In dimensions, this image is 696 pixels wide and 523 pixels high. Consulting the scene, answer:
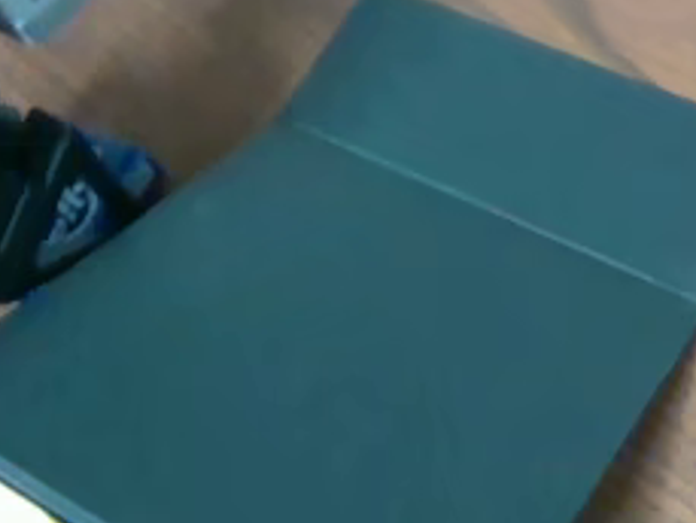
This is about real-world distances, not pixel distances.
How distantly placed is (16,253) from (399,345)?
0.13 metres

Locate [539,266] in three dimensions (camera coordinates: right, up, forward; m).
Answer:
(0.070, -0.001, 0.355)

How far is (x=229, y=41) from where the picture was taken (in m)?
0.47

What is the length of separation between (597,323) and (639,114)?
0.10 metres

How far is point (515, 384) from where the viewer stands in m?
0.32

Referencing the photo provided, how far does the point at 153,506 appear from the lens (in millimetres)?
294

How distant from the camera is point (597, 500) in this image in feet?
1.09

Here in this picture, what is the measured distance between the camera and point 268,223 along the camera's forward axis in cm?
37.0

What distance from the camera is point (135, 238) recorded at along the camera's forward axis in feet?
1.20

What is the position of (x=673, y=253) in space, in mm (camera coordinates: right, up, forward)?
(121, 3, 355)

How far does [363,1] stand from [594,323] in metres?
0.19

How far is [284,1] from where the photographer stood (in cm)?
46.5

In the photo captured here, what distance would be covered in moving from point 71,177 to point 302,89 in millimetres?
113

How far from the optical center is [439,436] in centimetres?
30.4

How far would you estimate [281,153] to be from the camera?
0.40 metres

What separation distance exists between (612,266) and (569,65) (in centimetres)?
9.6

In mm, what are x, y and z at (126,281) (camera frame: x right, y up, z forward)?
(-70, -7, 351)

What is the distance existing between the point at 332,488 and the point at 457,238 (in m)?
0.11
